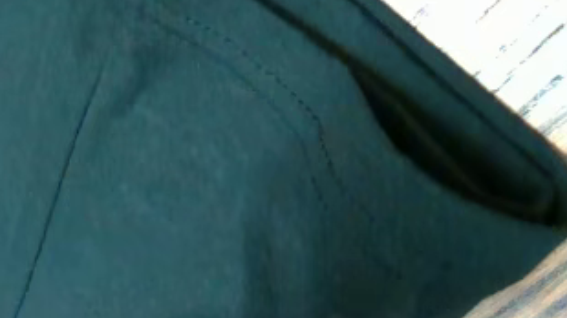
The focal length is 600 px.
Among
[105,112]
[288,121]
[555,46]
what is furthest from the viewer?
[105,112]

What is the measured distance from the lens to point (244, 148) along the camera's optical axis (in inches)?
5.83

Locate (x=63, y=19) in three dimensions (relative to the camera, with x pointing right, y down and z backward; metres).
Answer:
(-0.062, -0.040, -0.165)

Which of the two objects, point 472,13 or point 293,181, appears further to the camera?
point 293,181

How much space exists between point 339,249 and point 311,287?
0.044ft

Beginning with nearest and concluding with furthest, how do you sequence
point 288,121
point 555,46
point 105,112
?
point 555,46 < point 288,121 < point 105,112

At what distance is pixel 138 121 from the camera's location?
16.1 centimetres

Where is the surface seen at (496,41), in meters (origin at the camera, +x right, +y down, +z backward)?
(0.040, -0.022, -0.118)

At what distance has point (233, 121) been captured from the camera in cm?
14.8

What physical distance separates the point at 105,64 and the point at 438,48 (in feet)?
0.291

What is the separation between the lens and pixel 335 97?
134mm

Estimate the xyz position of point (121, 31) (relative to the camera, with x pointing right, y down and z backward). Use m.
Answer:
(-0.043, -0.034, -0.156)

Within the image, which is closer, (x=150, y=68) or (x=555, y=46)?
(x=555, y=46)

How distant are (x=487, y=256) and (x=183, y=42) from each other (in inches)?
3.40

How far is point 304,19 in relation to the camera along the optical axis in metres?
0.134

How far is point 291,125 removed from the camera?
0.141 metres

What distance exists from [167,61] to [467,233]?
0.273 ft

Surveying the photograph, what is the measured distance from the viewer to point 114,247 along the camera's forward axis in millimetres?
177

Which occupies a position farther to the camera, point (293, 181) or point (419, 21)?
point (293, 181)

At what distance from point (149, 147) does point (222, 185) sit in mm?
25

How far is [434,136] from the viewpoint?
0.127 metres

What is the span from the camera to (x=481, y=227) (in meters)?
0.127

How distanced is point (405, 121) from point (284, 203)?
37 mm
